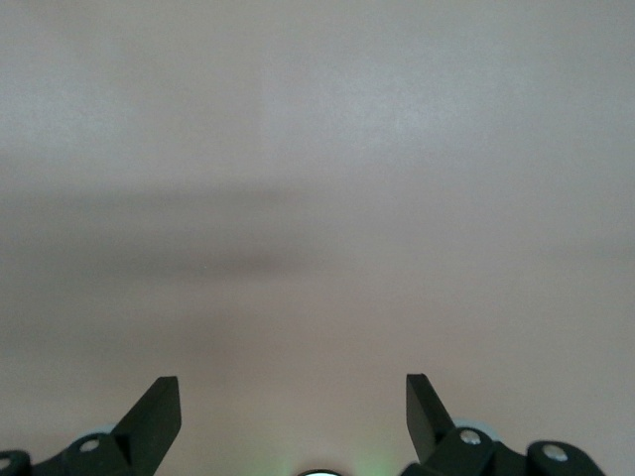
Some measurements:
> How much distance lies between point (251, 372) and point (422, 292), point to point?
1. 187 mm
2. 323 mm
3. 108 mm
2. 323 mm
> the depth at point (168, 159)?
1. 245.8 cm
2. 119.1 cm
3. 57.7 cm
3. 57.7 cm
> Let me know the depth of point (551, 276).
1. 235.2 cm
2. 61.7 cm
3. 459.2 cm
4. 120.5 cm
2. 61.7 cm
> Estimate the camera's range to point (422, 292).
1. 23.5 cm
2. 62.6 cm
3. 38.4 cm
2. 62.6 cm
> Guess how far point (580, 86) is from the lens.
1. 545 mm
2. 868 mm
1. 545 mm
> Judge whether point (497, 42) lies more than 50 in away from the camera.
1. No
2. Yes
1. No
